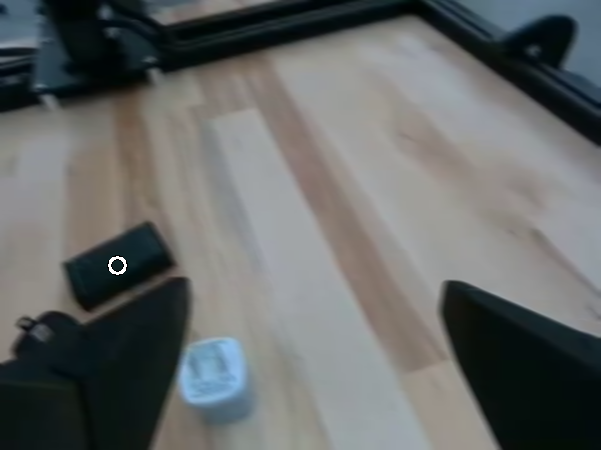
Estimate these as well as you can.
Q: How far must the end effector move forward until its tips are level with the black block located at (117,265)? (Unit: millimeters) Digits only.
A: 135
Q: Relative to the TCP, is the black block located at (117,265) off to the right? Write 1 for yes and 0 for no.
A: 0
